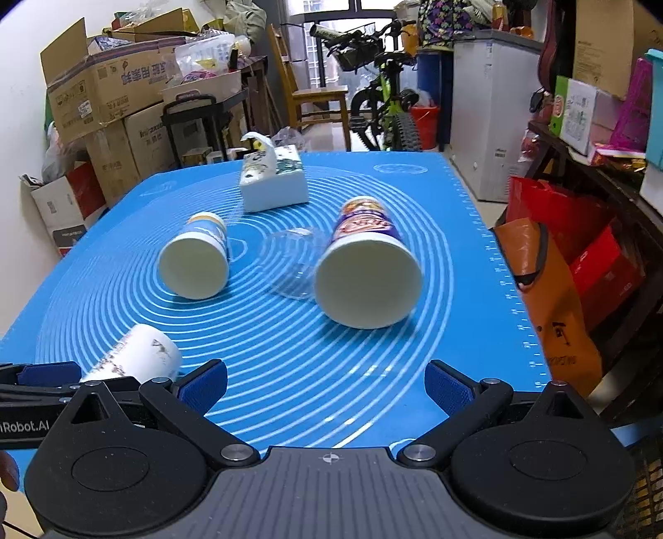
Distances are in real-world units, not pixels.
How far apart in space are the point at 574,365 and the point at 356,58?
1400 millimetres

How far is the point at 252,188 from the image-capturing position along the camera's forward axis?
0.375 metres

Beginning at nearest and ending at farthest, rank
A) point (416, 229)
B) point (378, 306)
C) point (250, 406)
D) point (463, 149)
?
1. point (250, 406)
2. point (378, 306)
3. point (416, 229)
4. point (463, 149)

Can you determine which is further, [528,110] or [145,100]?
[528,110]

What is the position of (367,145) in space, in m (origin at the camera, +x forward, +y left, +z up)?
(1.634, -0.207, 0.843)

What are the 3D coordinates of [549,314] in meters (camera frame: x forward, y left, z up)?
(0.488, -0.420, -0.043)

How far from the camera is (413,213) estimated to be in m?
0.369

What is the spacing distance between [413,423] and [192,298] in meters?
0.226

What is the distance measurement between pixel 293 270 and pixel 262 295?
0.141ft

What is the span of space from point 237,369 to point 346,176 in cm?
35.4

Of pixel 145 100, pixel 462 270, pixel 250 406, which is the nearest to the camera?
pixel 250 406

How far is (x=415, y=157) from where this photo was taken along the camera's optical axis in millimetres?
524

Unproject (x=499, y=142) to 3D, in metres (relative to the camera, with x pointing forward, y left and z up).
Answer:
(1.053, -0.710, 0.629)

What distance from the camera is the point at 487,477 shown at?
44 mm

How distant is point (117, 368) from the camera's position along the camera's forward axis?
0.520ft

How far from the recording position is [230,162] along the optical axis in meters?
0.585

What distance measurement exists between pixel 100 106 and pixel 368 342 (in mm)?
868

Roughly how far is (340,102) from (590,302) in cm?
160.4

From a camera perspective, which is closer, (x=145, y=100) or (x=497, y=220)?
(x=145, y=100)

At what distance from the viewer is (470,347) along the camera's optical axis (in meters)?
0.219

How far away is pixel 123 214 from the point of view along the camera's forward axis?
0.471 meters

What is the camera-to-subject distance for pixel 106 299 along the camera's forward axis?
29.7 centimetres

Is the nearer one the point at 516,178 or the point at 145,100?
the point at 145,100
